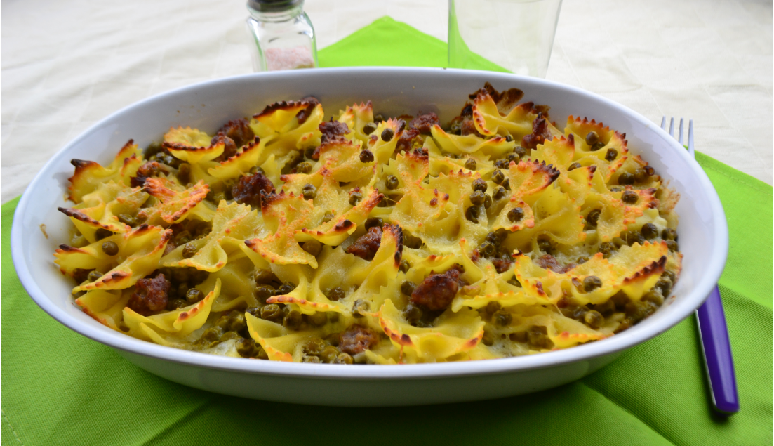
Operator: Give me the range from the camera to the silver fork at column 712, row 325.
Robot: 325 mm
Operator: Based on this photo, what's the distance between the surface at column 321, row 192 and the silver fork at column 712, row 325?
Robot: 199 mm
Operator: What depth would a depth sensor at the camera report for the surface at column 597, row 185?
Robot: 344 mm
